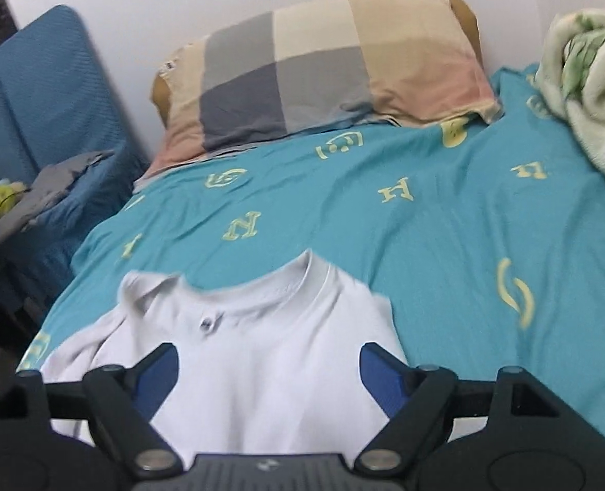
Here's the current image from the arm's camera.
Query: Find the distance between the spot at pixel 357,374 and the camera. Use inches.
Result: Around 9.6 inches.
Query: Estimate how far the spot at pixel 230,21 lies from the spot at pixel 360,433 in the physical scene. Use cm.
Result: approx 97.5 centimetres
